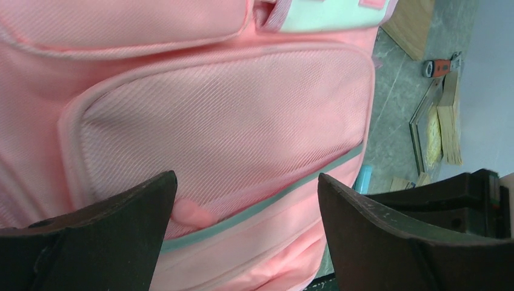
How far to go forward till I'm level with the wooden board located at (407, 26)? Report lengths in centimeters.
33.8 centimeters

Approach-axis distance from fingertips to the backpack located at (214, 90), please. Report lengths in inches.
1.2 inches

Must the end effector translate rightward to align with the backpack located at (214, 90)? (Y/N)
N

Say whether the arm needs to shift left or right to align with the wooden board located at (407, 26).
right

